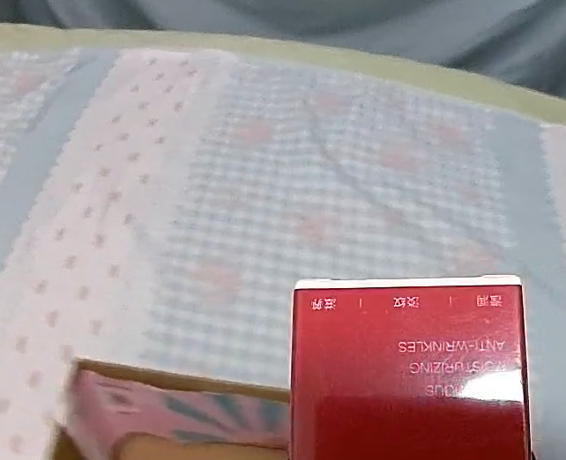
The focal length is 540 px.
closer: the spot at pixel (x=393, y=293) or the spot at pixel (x=488, y=55) = The spot at pixel (x=393, y=293)
3D dist the spot at pixel (x=367, y=428) to the spot at pixel (x=229, y=98) = 59.8 cm
proximity winner the spot at pixel (x=521, y=40) vs the spot at pixel (x=287, y=204) = The spot at pixel (x=287, y=204)
sensor-to-spot at pixel (x=367, y=428) distance = 9.0 cm
camera depth of the spot at pixel (x=229, y=98) = 64.9 cm
the spot at pixel (x=212, y=129) distance from lens = 61.1 cm
Euclidean distance the spot at pixel (x=212, y=129) to the spot at pixel (x=287, y=204) = 14.1 cm
